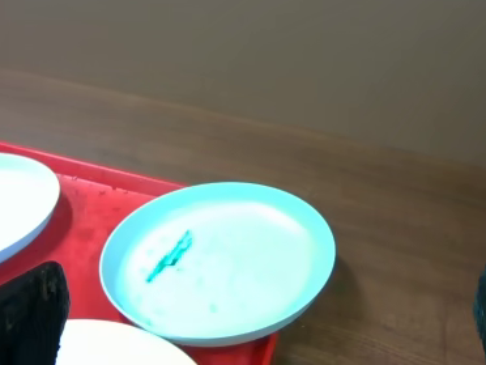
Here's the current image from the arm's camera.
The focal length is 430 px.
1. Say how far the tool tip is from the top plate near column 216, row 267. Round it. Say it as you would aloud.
Twenty-six centimetres.
